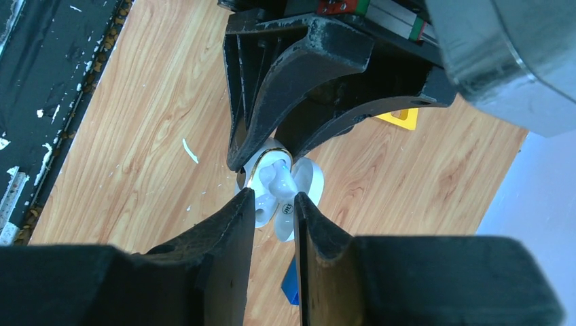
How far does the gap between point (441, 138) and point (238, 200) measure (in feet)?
1.552

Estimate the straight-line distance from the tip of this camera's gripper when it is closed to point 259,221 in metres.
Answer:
0.033

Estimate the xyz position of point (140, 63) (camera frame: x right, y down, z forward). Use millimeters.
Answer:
(-150, -102, 301)

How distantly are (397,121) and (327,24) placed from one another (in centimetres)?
38.6

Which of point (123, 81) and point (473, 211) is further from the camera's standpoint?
point (473, 211)

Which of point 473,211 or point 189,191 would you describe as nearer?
point 189,191

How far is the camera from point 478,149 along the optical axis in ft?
1.787

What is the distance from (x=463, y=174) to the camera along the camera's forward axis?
54.5 centimetres

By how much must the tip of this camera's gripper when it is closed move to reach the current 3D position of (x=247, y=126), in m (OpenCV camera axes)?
(-0.014, -0.037, 0.007)

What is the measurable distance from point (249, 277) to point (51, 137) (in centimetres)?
29.3

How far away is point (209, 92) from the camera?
0.334 metres

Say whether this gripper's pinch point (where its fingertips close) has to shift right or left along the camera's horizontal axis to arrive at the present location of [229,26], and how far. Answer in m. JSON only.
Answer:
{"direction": "left", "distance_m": 0.023}

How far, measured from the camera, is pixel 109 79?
0.963 feet

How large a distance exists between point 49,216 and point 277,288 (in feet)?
0.999

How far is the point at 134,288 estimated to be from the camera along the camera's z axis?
41 mm

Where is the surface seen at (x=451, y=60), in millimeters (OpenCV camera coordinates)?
(29, -17, 50)

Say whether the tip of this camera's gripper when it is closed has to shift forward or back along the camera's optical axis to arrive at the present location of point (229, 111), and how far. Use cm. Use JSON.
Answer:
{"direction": "forward", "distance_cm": 19.9}

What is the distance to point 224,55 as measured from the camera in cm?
16.1

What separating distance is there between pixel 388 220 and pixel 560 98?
48.2cm

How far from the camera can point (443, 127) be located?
0.495m

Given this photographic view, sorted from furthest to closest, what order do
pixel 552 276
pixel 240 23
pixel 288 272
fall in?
pixel 552 276
pixel 288 272
pixel 240 23

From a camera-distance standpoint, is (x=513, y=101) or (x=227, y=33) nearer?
(x=513, y=101)

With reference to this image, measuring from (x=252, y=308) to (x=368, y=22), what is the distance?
43.9 cm

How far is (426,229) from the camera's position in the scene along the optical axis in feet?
1.778

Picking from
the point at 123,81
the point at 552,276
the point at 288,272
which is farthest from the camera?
the point at 552,276

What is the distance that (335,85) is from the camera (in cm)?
14.2

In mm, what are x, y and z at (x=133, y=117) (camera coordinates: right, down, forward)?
(-162, -47, 311)
